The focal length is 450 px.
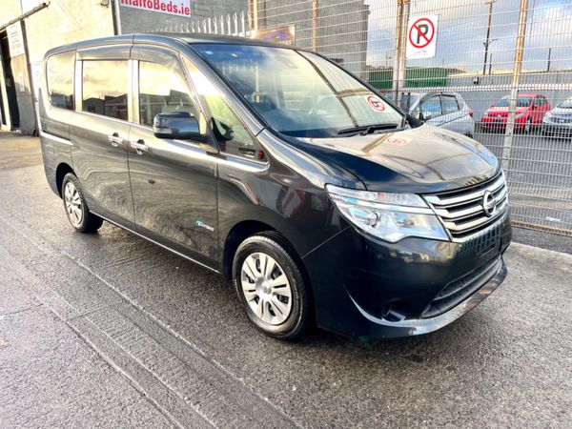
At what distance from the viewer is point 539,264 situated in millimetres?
4258

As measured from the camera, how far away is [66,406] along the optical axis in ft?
7.80

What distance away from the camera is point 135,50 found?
3.68 metres

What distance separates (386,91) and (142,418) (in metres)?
5.20

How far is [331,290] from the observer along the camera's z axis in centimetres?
253

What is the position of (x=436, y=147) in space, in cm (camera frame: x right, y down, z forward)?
(98, -44, 295)

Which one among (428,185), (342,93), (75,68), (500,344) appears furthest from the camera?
(75,68)

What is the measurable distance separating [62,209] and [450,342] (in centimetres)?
543

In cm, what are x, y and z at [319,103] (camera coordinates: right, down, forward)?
(25, -83, 335)

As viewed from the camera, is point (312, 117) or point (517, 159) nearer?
point (312, 117)

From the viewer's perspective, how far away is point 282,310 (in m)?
2.85

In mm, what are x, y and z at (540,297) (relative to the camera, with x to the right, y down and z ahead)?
(2034, 668, 3600)

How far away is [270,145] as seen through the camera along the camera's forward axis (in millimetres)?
2740

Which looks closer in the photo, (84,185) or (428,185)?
(428,185)

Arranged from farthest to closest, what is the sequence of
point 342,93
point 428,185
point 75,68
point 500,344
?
point 75,68 → point 342,93 → point 500,344 → point 428,185

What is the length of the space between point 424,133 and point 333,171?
3.85 ft

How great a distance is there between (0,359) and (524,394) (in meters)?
3.10

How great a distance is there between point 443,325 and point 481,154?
1.26 meters

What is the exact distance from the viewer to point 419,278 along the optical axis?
2385 mm

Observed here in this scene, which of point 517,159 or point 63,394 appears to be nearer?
point 63,394

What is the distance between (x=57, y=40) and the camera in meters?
13.9

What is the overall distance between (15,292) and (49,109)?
7.44 ft

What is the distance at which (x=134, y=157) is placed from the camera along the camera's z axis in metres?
3.69
